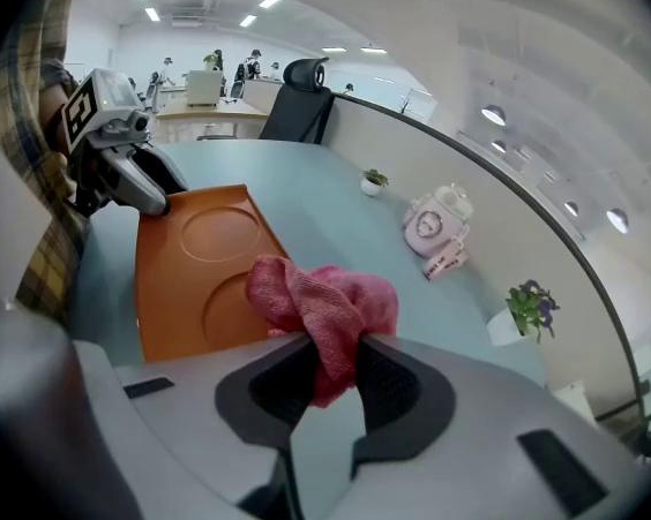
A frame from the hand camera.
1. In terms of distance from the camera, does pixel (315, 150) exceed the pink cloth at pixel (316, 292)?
yes
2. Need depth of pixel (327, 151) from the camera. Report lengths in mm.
Pixel (327, 151) sits about 672 millimetres away.
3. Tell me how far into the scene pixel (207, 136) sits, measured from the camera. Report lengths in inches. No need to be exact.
31 inches from the camera.
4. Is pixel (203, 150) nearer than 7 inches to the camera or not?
no
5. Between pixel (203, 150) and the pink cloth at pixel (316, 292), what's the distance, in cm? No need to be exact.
It's about 59 centimetres.
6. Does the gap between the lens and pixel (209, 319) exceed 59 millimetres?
yes
